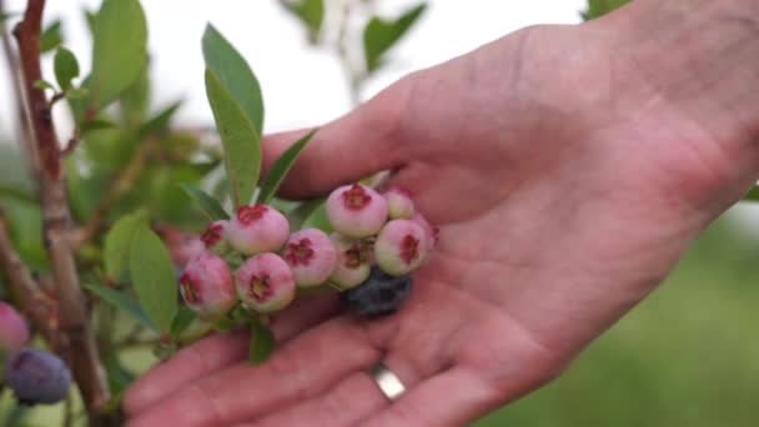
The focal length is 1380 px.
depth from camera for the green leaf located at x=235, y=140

The z-distance from the camera to the green leaf located at x=235, y=140 is 30.1 cm.

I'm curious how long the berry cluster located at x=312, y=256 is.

The physical length of the berry cluster located at x=312, y=256 comes to roughly 5.7 cm.

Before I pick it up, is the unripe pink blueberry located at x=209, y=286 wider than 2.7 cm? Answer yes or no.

no

